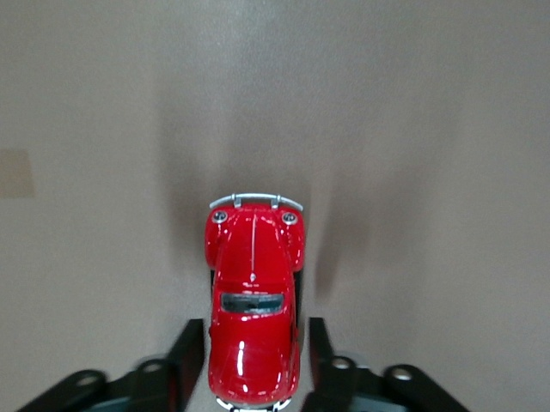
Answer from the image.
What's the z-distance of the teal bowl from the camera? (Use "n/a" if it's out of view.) n/a
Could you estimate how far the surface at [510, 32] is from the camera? ~15.0 cm
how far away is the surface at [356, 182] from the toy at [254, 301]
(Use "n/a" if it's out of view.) ~7.5 cm
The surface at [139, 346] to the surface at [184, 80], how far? ~14.0 cm
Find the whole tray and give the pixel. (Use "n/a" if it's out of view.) n/a
